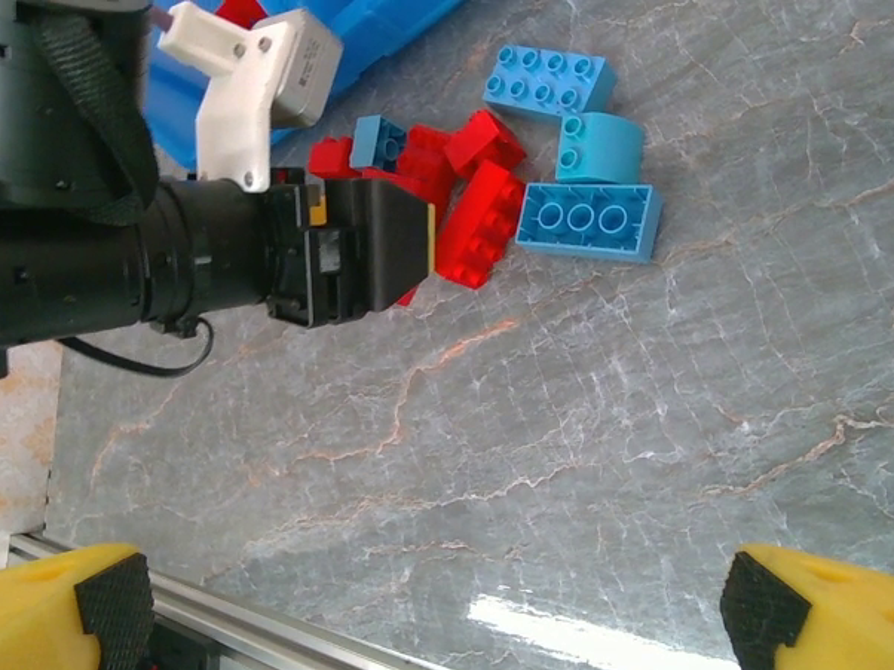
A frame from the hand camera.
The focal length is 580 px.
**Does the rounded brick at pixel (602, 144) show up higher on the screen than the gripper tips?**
yes

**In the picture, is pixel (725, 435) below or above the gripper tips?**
above

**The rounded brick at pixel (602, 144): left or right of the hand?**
right

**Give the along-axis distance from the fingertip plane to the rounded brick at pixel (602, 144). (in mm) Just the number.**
219

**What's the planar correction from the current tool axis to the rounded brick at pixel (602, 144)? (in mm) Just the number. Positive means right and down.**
(79, -41)

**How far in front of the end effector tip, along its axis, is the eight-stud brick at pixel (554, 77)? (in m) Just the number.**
0.260

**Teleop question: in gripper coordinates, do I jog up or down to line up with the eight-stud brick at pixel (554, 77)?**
up

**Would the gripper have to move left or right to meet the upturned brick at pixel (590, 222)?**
right

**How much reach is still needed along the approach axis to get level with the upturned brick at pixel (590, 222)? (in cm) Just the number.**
20.3

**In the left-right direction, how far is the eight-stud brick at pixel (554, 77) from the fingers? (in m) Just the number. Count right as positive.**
0.062

